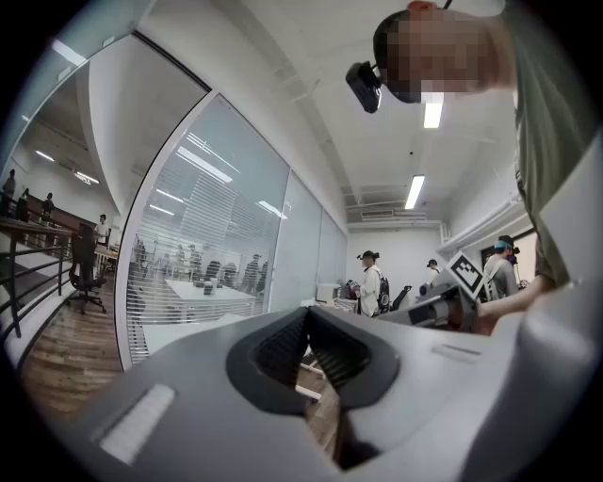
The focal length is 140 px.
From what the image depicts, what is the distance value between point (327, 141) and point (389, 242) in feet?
10.005

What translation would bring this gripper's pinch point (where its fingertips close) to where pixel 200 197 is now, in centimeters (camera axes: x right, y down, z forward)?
(-63.0, -30.2, 61.9)

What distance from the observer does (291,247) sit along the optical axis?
157.9 centimetres

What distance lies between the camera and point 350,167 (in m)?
2.590

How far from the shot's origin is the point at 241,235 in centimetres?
102.3

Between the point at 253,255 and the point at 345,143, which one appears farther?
the point at 345,143

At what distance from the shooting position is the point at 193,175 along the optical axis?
67.6cm

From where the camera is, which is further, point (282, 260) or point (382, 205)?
point (382, 205)

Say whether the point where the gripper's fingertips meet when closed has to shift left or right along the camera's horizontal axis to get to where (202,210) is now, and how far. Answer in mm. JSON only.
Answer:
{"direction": "left", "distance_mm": 622}

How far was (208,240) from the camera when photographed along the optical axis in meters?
0.794

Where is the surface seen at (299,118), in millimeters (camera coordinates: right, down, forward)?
(-55, -1765, 1703)

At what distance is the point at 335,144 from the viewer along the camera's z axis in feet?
6.995

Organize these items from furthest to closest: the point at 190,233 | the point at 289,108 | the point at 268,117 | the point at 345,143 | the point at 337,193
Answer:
the point at 337,193
the point at 345,143
the point at 289,108
the point at 268,117
the point at 190,233

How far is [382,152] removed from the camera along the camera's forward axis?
2.071 m

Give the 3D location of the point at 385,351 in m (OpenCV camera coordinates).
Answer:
(0.040, 0.055, 0.051)

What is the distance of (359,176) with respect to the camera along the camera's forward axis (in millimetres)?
2787

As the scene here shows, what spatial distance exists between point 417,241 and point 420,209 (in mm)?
869

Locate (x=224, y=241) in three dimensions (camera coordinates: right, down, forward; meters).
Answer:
(-0.537, 0.023, 0.898)

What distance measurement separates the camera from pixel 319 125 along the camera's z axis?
1933mm

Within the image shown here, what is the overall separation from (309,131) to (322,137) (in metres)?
0.297

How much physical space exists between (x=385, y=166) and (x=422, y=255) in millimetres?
2534

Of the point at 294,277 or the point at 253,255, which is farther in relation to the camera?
the point at 294,277

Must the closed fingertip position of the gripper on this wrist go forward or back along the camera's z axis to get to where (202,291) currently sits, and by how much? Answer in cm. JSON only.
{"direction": "forward", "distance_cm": 63.0}

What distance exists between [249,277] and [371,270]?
1559 mm

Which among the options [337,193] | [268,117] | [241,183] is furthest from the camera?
[337,193]

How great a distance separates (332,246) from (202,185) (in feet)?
8.030

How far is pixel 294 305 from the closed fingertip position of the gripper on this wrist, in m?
1.671
